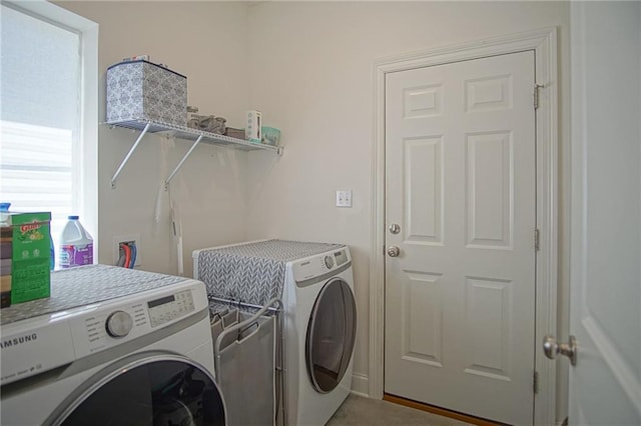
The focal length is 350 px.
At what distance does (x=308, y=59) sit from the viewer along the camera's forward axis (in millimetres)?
2352

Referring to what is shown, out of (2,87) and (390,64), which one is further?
(390,64)

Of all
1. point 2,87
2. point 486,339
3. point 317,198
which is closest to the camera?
point 2,87

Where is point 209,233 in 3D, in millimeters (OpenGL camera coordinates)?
(-708, -131, -2260)

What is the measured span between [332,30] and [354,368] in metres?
2.17

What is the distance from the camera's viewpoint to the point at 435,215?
2027 mm

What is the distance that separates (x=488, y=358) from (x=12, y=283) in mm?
2077

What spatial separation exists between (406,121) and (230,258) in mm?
1267

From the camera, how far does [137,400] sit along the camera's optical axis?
0.90 metres

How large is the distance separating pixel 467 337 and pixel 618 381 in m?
1.54

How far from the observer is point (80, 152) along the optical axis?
1.68m

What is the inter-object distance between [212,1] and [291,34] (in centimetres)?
53

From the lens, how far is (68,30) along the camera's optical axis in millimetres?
1618

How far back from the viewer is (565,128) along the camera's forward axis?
5.68ft

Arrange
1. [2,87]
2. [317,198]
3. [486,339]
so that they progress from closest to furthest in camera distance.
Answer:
[2,87], [486,339], [317,198]

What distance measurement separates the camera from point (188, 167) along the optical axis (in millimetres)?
2105

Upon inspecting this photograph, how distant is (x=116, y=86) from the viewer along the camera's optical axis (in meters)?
1.58

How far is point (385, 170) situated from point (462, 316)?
3.10 ft

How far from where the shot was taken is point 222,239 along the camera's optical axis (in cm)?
237

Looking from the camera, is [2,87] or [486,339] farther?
[486,339]

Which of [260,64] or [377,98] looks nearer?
[377,98]

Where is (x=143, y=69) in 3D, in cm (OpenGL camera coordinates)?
(-75, 61, -150)

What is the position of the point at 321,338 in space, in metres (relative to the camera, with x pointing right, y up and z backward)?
(0.00, -0.63, -1.77)
